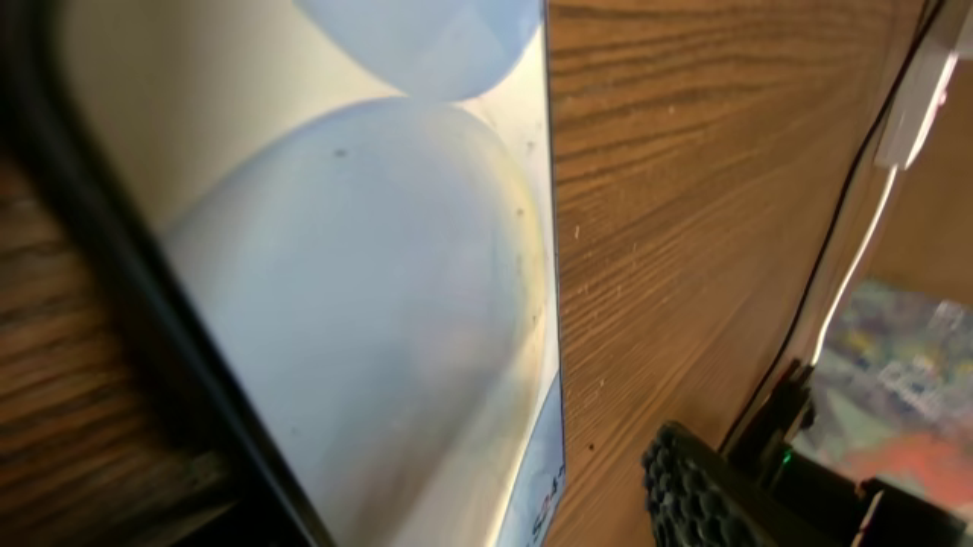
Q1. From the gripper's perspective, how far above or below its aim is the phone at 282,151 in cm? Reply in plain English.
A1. To bring the jaws onto the phone at 282,151 vertically in the wrist view, the gripper should travel 5.9 centimeters up.

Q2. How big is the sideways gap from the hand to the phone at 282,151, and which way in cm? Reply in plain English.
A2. The side offset from the fingertips to the phone at 282,151 works out to 2.5 centimeters to the left.

